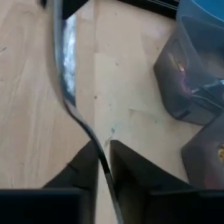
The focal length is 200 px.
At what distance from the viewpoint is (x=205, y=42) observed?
1.209 feet

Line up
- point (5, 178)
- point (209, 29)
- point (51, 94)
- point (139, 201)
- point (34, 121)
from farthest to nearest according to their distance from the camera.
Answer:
point (209, 29) > point (51, 94) > point (34, 121) > point (5, 178) > point (139, 201)

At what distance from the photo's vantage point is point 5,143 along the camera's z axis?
179 mm

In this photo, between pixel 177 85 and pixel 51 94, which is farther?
pixel 177 85

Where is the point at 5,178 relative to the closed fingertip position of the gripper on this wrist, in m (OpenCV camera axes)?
(-0.087, 0.038, 0.052)

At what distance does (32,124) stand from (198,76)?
0.643ft

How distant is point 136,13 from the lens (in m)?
0.45

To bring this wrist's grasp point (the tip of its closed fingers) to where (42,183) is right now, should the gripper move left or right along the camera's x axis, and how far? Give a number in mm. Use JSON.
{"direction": "left", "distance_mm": 57}

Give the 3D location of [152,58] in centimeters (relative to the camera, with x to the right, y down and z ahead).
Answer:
(6.8, -9.3, 36.6)

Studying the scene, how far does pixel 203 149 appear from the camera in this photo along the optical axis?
8.88 inches

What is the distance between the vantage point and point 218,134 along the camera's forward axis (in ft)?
0.69

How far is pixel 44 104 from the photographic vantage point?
0.22m

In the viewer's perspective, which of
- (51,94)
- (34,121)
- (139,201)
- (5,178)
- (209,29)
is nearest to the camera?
(139,201)

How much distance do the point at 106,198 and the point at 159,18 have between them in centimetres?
42.5

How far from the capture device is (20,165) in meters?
0.17

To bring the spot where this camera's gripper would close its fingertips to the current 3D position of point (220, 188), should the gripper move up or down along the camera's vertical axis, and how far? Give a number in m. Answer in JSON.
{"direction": "down", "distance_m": 0.051}

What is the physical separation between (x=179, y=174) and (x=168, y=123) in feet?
0.23

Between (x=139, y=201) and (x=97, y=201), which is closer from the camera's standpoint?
(x=139, y=201)

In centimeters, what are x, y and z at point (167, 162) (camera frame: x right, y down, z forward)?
(6.2, 5.9, 24.4)

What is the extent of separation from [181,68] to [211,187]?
0.14m

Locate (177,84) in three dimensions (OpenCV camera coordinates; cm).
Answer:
(8.4, -3.5, 27.6)

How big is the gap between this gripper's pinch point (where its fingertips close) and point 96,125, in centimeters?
12.5

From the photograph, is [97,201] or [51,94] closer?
[97,201]

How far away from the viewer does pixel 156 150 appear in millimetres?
247

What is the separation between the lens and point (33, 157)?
18.2cm

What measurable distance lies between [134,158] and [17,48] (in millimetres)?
243

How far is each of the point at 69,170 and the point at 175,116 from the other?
0.24 metres
